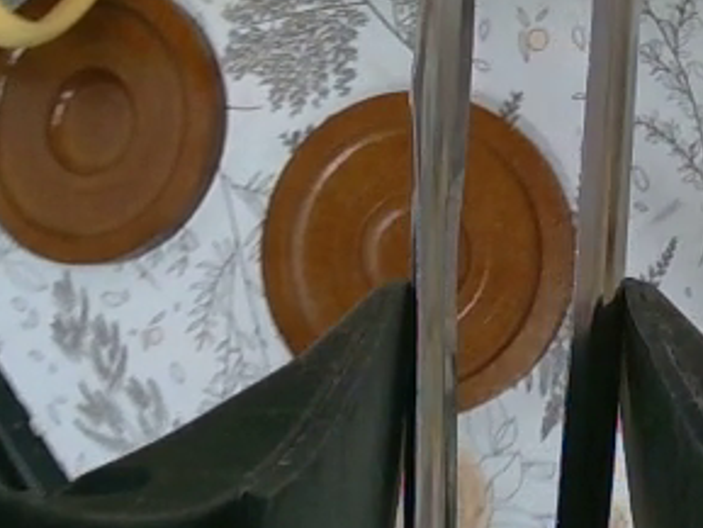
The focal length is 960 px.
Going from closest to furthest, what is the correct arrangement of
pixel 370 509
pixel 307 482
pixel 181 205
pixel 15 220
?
pixel 307 482 → pixel 370 509 → pixel 181 205 → pixel 15 220

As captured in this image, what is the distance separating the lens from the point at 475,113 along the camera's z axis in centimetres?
31.4

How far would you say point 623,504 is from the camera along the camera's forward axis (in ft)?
0.996

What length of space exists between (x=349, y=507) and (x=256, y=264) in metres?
0.266

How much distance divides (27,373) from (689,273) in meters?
0.257

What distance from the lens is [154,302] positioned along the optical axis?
377 millimetres

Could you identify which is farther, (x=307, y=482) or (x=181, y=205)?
(x=181, y=205)

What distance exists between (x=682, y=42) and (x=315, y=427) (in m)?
0.244

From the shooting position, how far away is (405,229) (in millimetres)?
325

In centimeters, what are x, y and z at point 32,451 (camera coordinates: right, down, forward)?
(-12.1, 7.1, 40.4)

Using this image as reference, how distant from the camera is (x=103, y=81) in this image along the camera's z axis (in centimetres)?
37.7

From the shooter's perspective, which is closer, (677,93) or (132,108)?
(677,93)

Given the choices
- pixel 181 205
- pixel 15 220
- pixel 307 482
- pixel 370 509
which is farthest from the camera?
pixel 15 220

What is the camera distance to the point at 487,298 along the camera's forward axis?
1.023ft

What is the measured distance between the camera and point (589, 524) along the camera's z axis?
0.456ft

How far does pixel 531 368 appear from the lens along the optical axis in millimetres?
313

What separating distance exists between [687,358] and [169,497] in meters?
0.060

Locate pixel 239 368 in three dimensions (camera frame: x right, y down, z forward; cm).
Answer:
(-3.9, 3.7, 36.2)

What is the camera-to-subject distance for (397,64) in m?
0.335

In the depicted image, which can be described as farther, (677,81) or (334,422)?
(677,81)

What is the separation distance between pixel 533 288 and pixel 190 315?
13.4 centimetres

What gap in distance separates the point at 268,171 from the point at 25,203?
0.098 meters

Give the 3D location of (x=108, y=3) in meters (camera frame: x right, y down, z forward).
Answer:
(-0.090, -0.098, 0.372)
